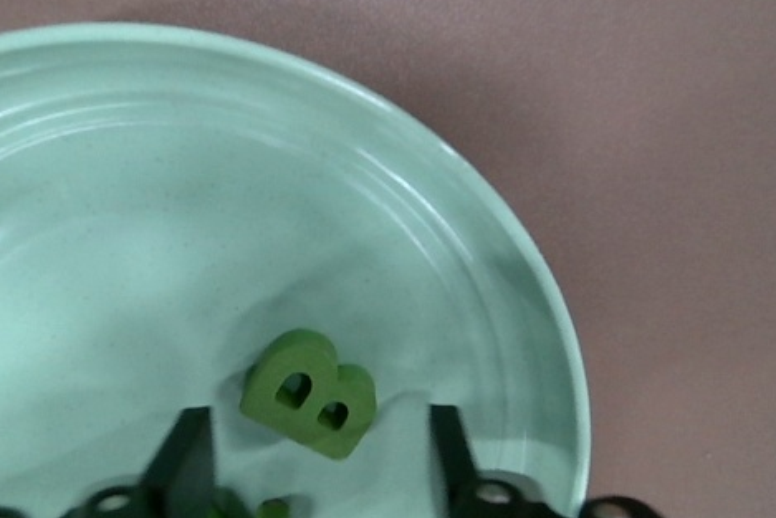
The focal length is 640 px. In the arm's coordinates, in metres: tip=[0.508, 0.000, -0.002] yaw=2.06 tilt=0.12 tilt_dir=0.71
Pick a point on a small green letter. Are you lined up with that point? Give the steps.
Small green letter: pixel (308, 398)
Where the gripper would land: (318, 436)
Gap right in the picture ≈ -0.002 m
Gap up in the picture ≈ 0.015 m
Picture right, in the arm's axes = (cos(yaw), sin(yaw)) = (cos(2.06), sin(2.06)) = (-0.470, 0.883)
Picture up, in the arm's axes = (-sin(yaw), cos(yaw)) = (-0.883, -0.470)
Move = gap right × picture right + gap up × picture up = -0.002 × (-0.470, 0.883) + 0.015 × (-0.883, -0.470) = (-0.012, -0.009) m
New position = tip + move = (0.508, 0.000) + (-0.012, -0.009) = (0.496, -0.009) m
Length of the move = √((-0.012)² + (-0.009)²) = 0.015 m
Lined up (within 0.02 m)? 0.015 < 0.02, so yes
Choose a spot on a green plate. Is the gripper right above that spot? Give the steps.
Green plate: pixel (83, 215)
Where the gripper would land: (318, 436)
Gap right in the picture ≈ -0.053 m
Gap up in the picture ≈ 0.060 m
Picture right, in the arm's axes = (cos(yaw), sin(yaw)) = (cos(2.06), sin(2.06)) = (-0.470, 0.883)
Picture up, in the arm's axes = (-sin(yaw), cos(yaw)) = (-0.883, -0.470)
Move = gap right × picture right + gap up × picture up = -0.053 × (-0.470, 0.883) + 0.060 × (-0.883, -0.470) = (-0.028, -0.075) m
New position = tip + move = (0.508, 0.000) + (-0.028, -0.075) = (0.480, -0.075) m
Length of the move = √((-0.028)² + (-0.075)²) = 0.080 m
Lined up (within 0.02 m)? 0.080 ≥ 0.02, so no
